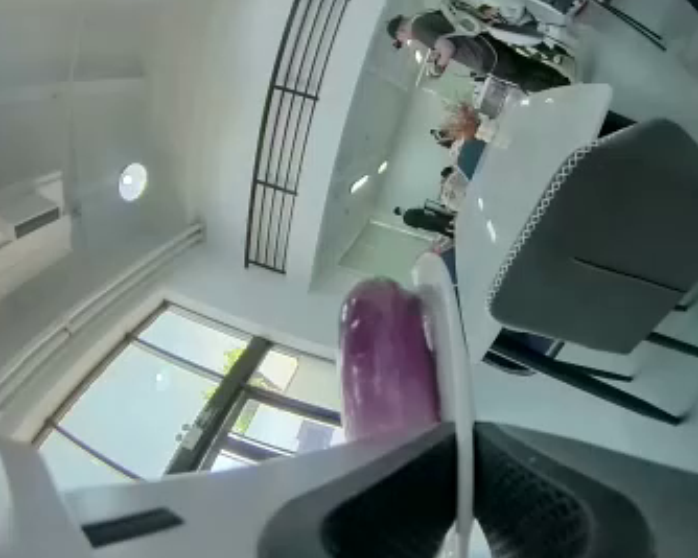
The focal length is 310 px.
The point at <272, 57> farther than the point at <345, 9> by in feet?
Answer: About 2.3 feet
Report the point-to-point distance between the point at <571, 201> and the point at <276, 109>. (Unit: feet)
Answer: About 17.9 feet
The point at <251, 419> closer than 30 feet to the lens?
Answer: Yes
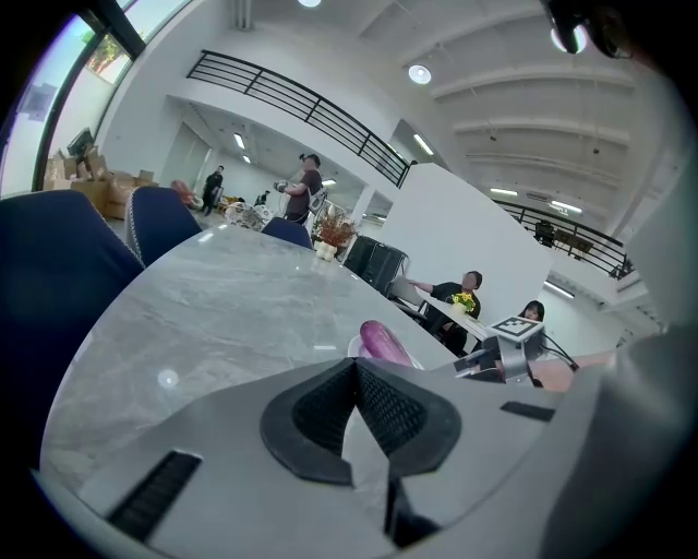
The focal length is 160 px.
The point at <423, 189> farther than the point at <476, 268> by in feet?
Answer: About 3.9 feet
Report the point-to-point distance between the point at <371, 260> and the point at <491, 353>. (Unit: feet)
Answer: About 11.5 feet
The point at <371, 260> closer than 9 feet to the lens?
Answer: No
